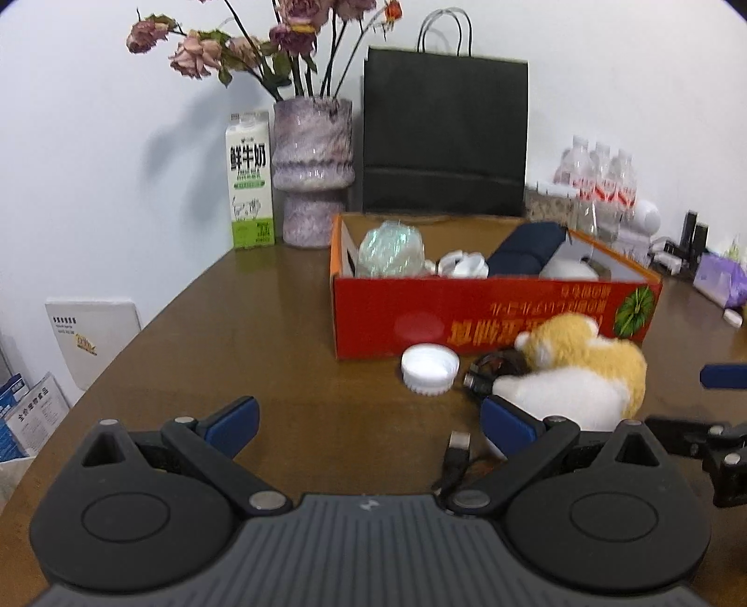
Prompt: Tell me the width of the small white cap at (429, 365) in the real world.
Response: 40 mm

Prompt: If you measured from the camera, would the small white cap at (429, 365) or the milk carton at (247, 136) be closer?
Response: the small white cap

Prompt: How long would a straight line from the small white cap at (429, 365) to the milk carton at (247, 136) be?
Response: 471 mm

Prompt: Could you estimate how far the purple vase at (312, 152) is from the camera?
Response: 474 mm

